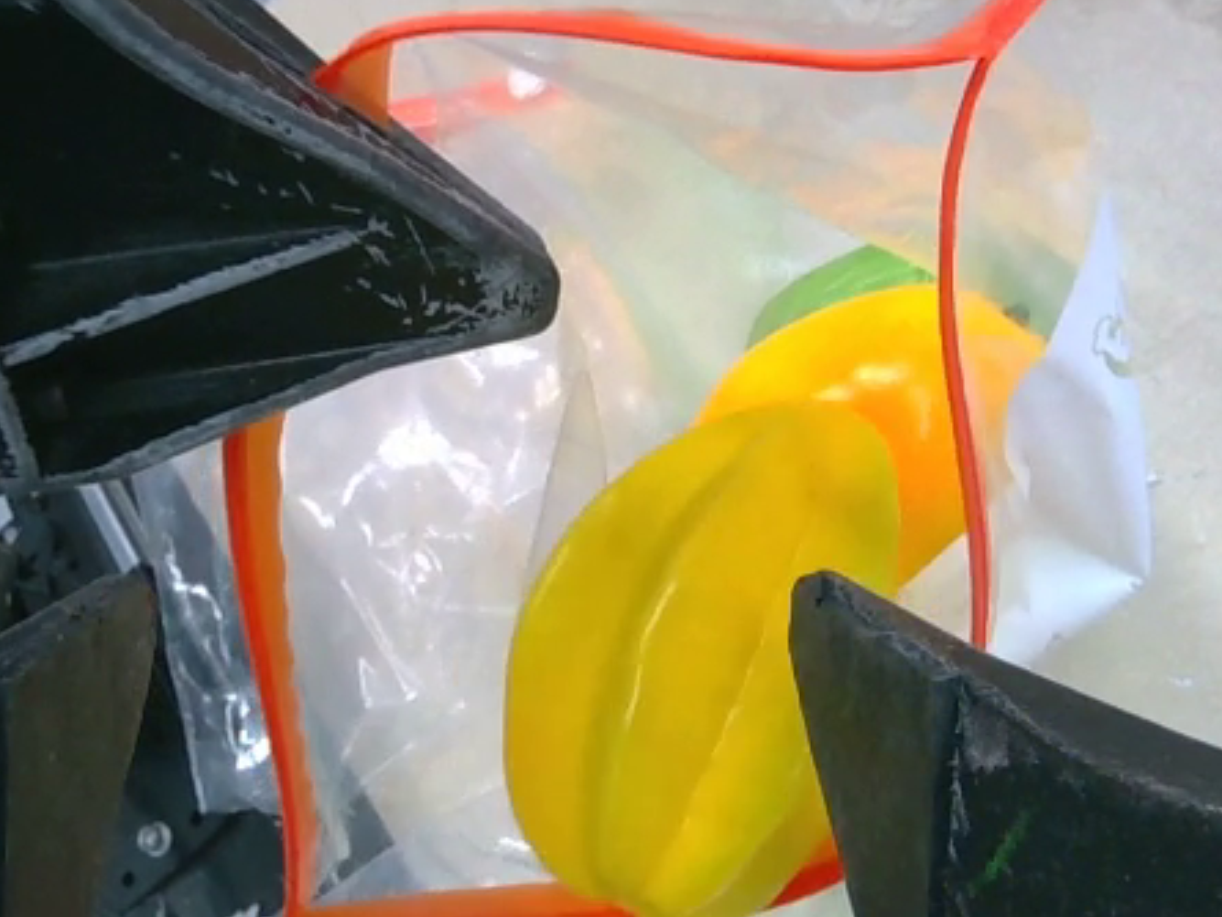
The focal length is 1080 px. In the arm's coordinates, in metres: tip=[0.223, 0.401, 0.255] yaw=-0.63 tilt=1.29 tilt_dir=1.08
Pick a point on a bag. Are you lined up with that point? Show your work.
Bag: pixel (352, 555)
Spot straight below the gripper: (566, 647)
Gap right in the picture ~ -0.163 m
Gap up in the picture ~ 0.090 m
Picture right, in the arm's axes = (cos(yaw), sin(yaw)) = (cos(-0.63), sin(-0.63)) = (0.808, -0.589)
Picture up, in the arm's axes = (-sin(yaw), cos(yaw)) = (0.589, 0.808)
Move = gap right * picture right + gap up * picture up = -0.163 * (0.808, -0.589) + 0.090 * (0.589, 0.808) = (-0.079, 0.169) m
New position = tip + move = (0.223, 0.401) + (-0.079, 0.169) = (0.144, 0.570) m
Distance to move = sqrt((-0.079)**2 + 0.169**2) = 0.187 m
Lined up (within 0.02 m)? 0.187 >= 0.02, so no
